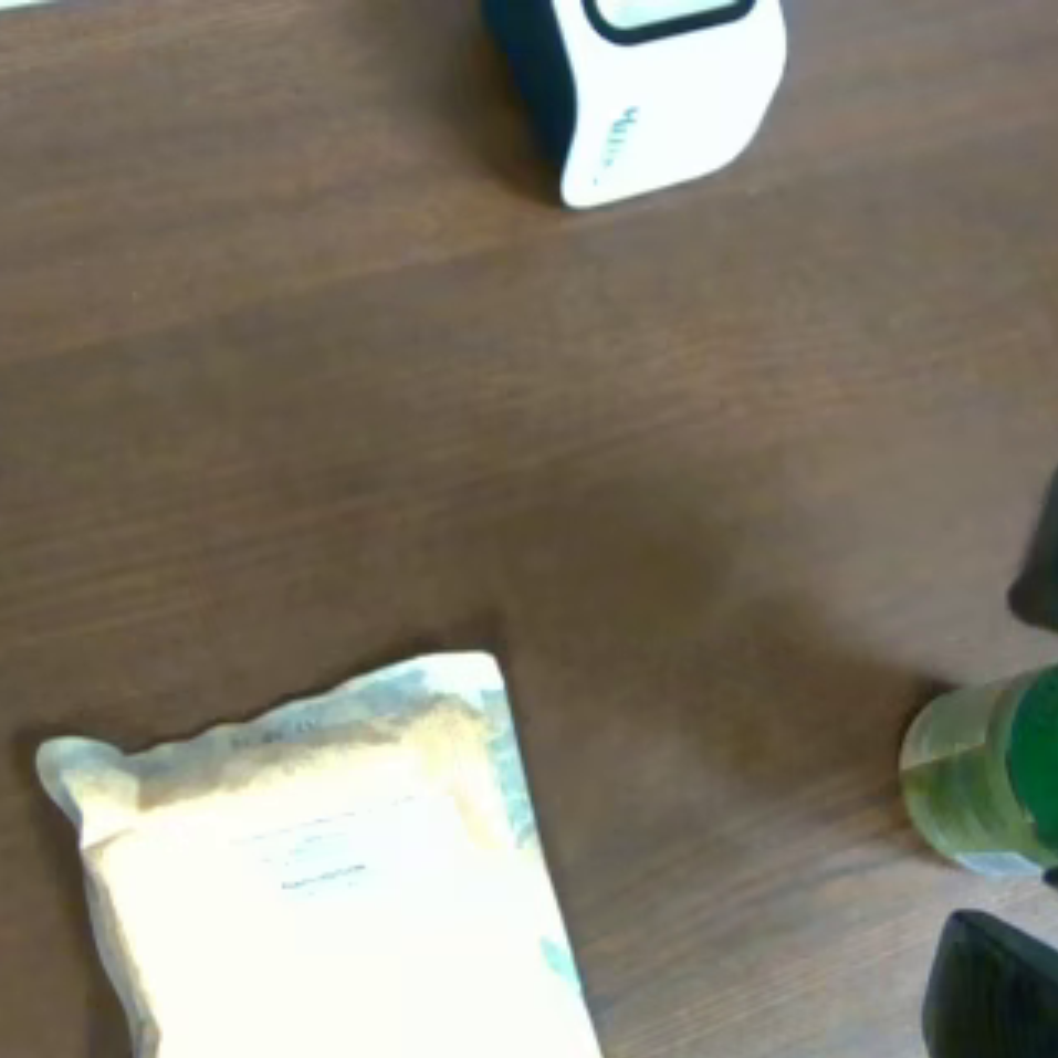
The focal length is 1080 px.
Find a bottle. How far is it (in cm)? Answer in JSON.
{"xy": [993, 731], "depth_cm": 33.6}
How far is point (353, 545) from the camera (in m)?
0.379
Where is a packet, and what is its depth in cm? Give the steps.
Location: (330, 940)
Endpoints: (131, 1014), (558, 917)
Size in pixels = √((558 - 131)² + (1014 - 917)²) = 438 px
True size ≈ 13.3 cm
Depth = focal length × true size / size in pixels = 1080 × 13.3 / 438 = 32.8 cm
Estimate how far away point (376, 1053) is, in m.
0.319
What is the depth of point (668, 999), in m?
0.354
